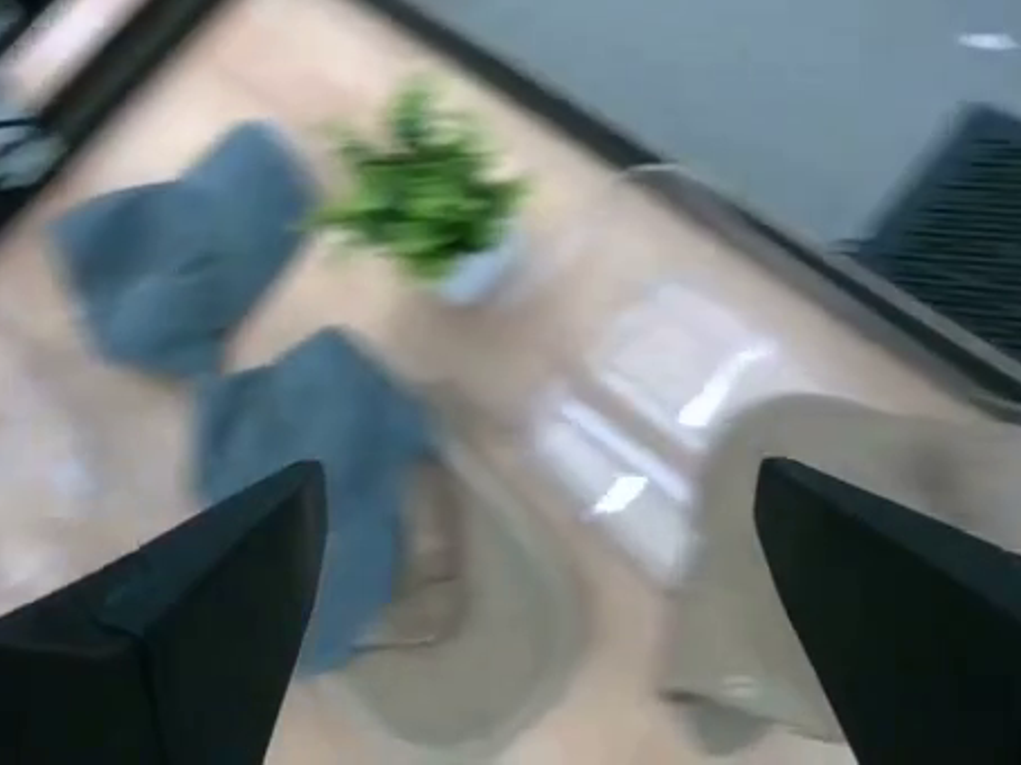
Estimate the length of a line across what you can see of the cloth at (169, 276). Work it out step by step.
Physical span ≈ 21.6 cm
Opposite edges: (83, 319), (311, 206)
Span in the image = √((311 − 83)² + (319 − 206)²) = 254 px
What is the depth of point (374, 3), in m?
0.637
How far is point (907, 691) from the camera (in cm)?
7.4
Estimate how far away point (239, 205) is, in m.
0.562
